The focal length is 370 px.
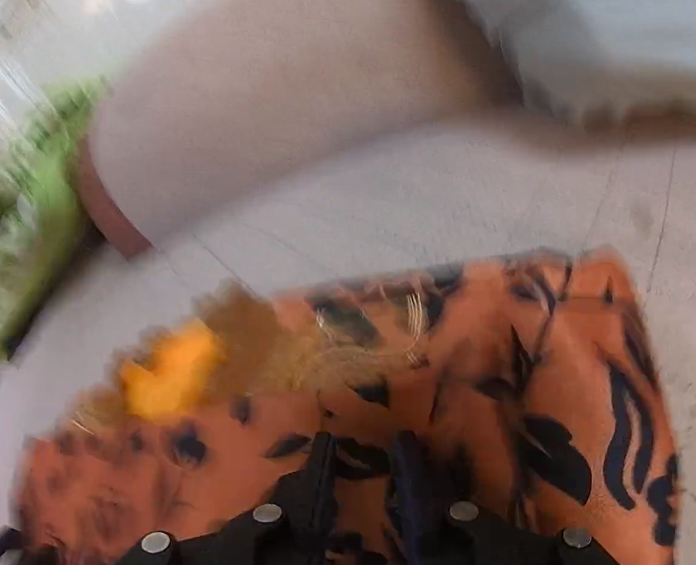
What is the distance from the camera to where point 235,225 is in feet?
1.001

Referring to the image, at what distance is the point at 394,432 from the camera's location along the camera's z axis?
11.1 centimetres

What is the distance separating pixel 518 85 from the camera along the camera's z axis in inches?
9.78

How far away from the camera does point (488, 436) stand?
0.288 feet

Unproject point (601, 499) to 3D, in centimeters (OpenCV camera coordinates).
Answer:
(6.3, 5.1, 6.4)

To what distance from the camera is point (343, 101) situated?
0.948 feet

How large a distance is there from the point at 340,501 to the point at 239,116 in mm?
314

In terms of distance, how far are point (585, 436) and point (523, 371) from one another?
2.5 centimetres

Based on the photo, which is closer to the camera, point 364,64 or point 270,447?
point 270,447

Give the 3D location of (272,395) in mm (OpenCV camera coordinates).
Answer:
(-29, 42, 135)

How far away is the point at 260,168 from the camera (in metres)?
0.335

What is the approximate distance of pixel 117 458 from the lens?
154mm

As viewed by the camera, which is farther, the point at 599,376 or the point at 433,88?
the point at 433,88

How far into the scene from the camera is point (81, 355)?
31.4 cm

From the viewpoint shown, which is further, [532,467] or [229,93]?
[229,93]

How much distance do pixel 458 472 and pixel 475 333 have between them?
4.4 cm

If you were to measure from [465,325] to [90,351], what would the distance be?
0.353m
